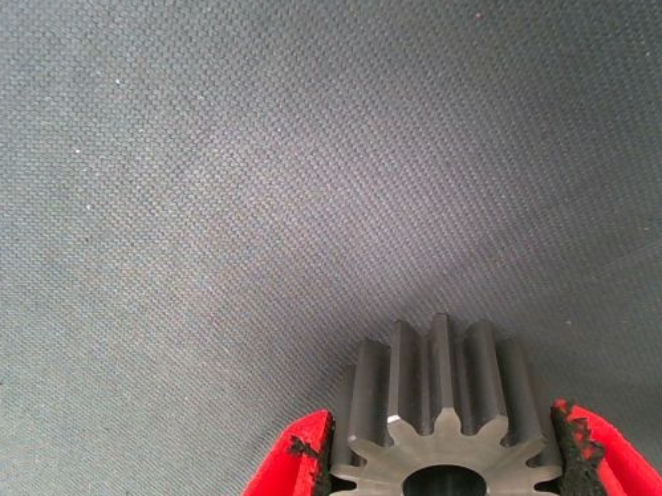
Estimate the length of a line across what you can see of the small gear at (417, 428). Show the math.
Actual size ≈ 3.7 cm
Endpoints: (337, 419), (557, 446)
Size in pixels = √((557 − 337)² + (446 − 419)²) = 222 px
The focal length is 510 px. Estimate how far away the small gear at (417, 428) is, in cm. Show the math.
Distance from the camera = focal length × actual size / size in pixels = 510 × 3.7 / 222 = 8.5 cm
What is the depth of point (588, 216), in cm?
8.8
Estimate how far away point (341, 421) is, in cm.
8.8
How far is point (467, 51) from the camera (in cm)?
7.3
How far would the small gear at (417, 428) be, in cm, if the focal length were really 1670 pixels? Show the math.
Distance from the camera = focal length × actual size / size in pixels = 1670 × 3.7 / 222 = 27.8 cm
